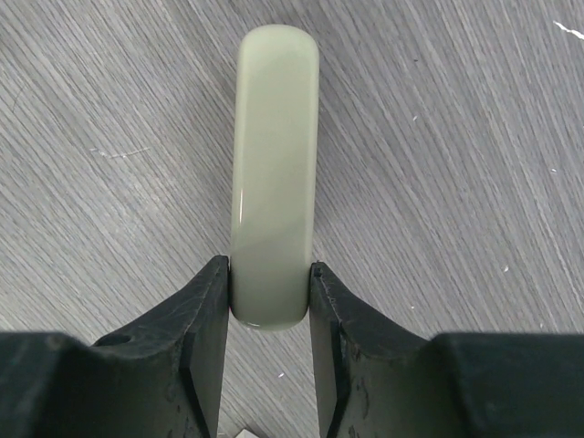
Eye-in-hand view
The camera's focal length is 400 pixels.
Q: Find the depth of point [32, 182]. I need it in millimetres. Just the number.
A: 166
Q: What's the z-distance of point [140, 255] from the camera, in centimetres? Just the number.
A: 18.2
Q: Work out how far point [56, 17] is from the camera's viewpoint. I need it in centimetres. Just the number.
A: 15.0
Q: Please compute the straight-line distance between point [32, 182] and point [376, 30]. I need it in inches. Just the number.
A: 6.4
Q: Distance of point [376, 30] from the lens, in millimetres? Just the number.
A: 167
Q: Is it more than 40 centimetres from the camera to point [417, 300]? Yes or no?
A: No.
